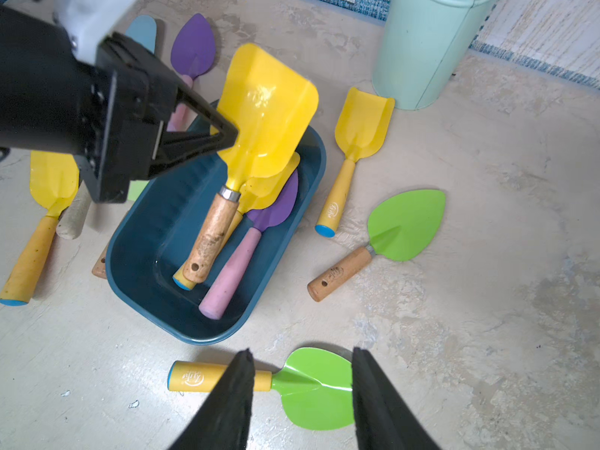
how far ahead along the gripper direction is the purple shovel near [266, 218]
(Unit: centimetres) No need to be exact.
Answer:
Approx. 23 centimetres.
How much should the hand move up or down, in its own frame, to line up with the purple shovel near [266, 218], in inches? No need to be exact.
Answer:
Down: 2 inches.
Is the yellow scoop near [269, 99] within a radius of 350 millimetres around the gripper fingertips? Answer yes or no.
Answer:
Yes.
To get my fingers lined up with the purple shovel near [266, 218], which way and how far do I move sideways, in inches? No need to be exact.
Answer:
Left: 2 inches.
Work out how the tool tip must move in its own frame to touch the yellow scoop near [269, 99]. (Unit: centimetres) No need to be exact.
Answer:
Left: 3 centimetres, then up: 8 centimetres, then forward: 17 centimetres.
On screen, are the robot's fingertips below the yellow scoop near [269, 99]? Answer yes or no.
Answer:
Yes.
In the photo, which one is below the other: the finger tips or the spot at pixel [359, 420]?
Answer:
The spot at pixel [359, 420].
